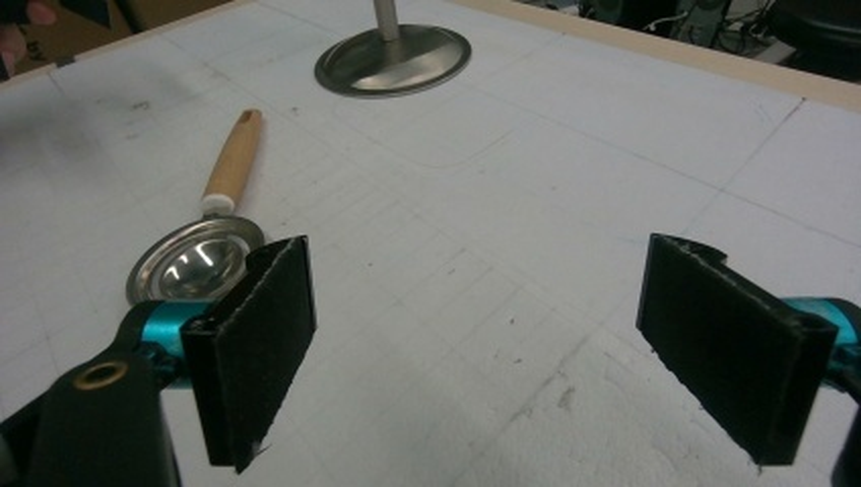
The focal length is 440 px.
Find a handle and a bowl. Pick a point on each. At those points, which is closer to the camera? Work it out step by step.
Handle: pixel (234, 157), depth ≈ 29.3 cm
Bowl: pixel (189, 268), depth ≈ 23.8 cm
Compare the depths: 23.8 < 29.3
Closer to the camera: bowl
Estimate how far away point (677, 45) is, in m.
0.377
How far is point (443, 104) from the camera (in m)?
0.345
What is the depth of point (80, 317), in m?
0.233
